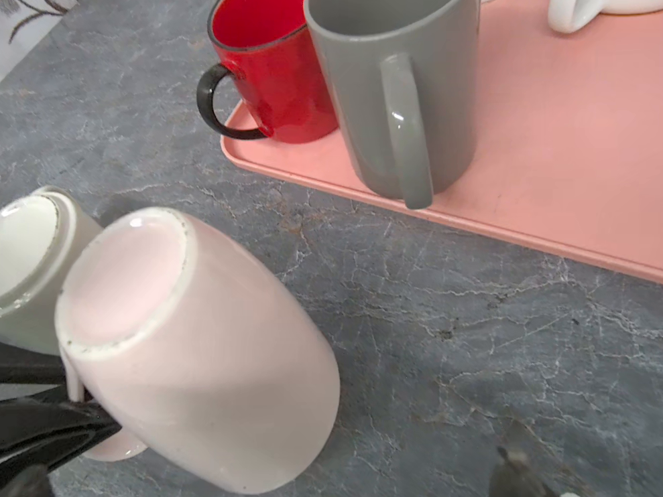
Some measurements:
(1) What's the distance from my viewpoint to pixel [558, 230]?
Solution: Approx. 10.2 inches.
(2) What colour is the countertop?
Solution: The countertop is grey with lighter vein-like lines.
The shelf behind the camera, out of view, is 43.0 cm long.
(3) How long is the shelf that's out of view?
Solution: 43.0 cm
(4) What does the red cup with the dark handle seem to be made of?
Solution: Glazed ceramic or enamel
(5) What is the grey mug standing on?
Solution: A pink tray
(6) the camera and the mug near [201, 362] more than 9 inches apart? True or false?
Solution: False.
